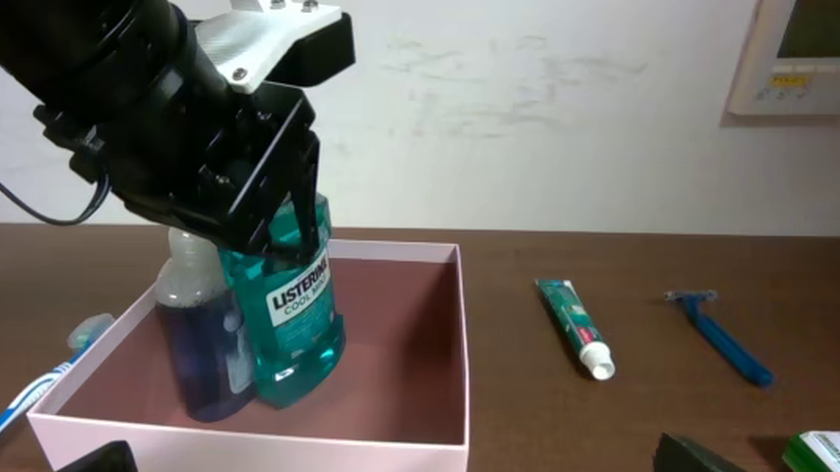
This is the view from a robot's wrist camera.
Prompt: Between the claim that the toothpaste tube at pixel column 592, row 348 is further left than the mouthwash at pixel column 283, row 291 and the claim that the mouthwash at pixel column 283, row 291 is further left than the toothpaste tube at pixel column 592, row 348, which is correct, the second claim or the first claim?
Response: the second claim

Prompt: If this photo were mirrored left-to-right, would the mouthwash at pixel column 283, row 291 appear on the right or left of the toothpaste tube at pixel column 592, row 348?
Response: right

